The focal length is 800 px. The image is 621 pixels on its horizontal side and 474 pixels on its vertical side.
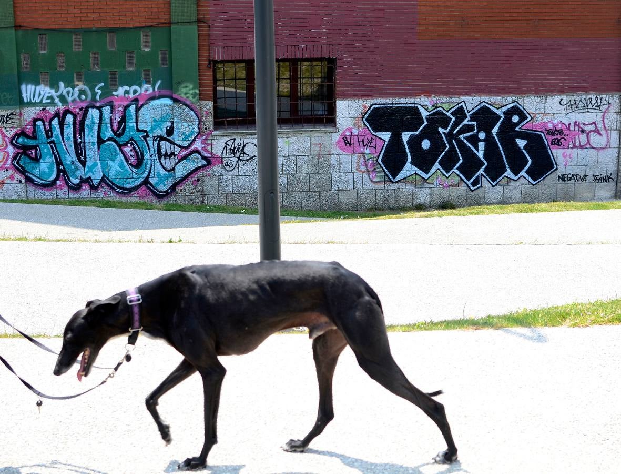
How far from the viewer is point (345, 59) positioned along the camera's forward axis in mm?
16203

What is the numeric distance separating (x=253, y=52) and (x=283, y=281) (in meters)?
12.7

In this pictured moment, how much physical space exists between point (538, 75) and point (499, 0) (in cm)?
175

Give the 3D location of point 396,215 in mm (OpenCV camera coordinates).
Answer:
(1641, -418, 15227)

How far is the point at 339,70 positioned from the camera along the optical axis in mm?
16234

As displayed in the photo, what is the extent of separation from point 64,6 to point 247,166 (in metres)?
4.81

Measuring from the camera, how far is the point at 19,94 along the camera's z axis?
630 inches

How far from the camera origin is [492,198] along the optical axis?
56.0 feet

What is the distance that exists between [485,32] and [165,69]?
261 inches

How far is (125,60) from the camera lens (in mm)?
16031

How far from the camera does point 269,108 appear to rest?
6750mm

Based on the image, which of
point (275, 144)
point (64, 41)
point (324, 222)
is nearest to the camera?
point (275, 144)

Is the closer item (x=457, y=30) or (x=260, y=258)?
(x=260, y=258)

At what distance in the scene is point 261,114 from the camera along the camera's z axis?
6.79 m

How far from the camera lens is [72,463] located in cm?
415

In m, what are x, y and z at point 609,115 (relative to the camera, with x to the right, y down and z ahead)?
(6.41, -2.61, 17.06)

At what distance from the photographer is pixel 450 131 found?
1678 centimetres

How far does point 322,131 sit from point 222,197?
8.08ft

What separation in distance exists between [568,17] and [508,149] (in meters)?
3.01

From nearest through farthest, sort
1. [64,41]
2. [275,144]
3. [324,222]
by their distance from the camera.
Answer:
1. [275,144]
2. [324,222]
3. [64,41]

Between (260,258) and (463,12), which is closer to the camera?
(260,258)

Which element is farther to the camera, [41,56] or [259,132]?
[41,56]

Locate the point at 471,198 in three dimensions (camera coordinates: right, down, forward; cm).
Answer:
(345, -83, 1698)
